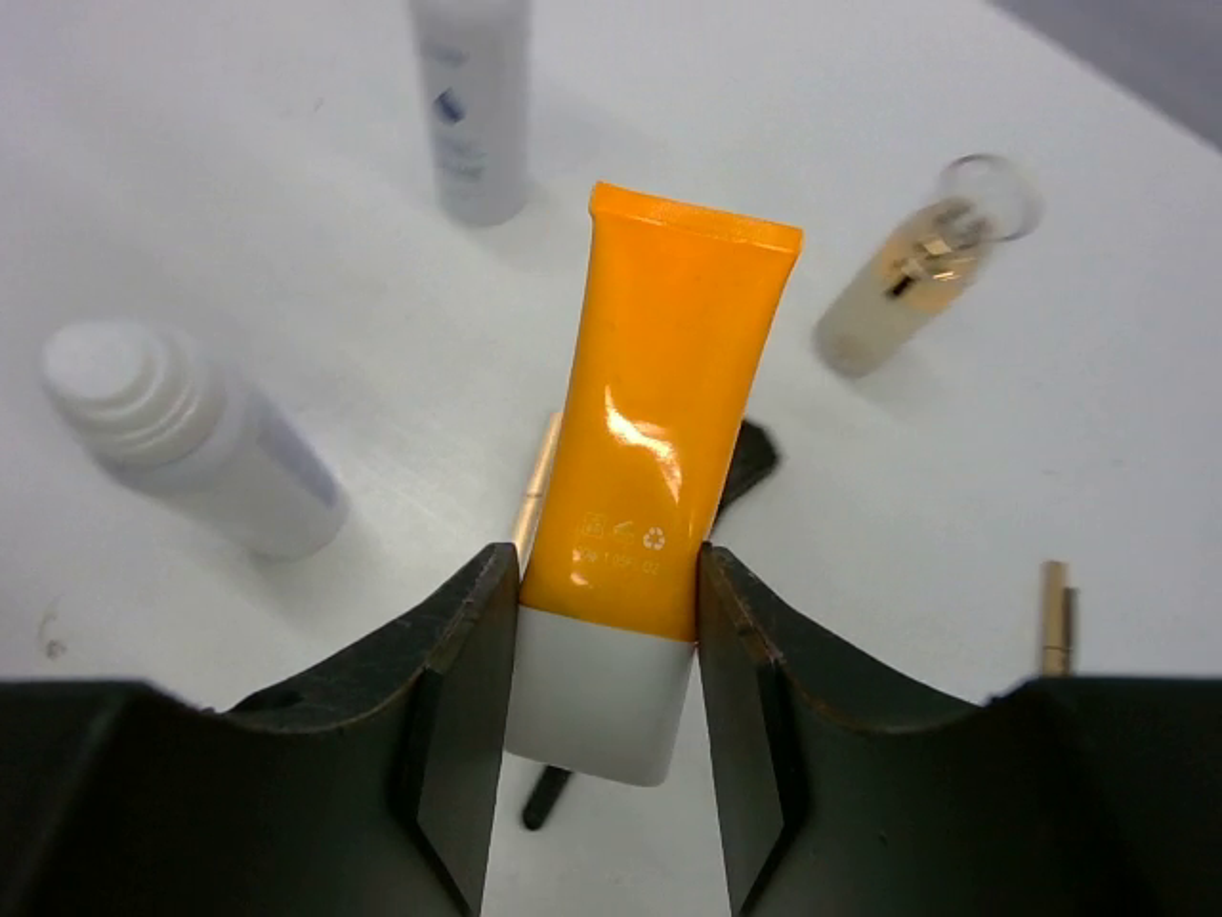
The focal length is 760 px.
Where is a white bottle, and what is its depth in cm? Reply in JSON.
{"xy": [167, 419], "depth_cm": 17.8}
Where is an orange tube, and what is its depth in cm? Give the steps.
Pixel: (684, 281)
Edges: (587, 623), (699, 208)
Size in the image = sqrt((699 - 587)**2 + (623 - 208)**2) = 430 px
Actual size ~ 7.8 cm
Distance = focal length * actual size / size in the image = 760 * 7.8 / 430 = 13.8 cm
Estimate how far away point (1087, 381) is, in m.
0.38
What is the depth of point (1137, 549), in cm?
35.9
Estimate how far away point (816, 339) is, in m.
0.36
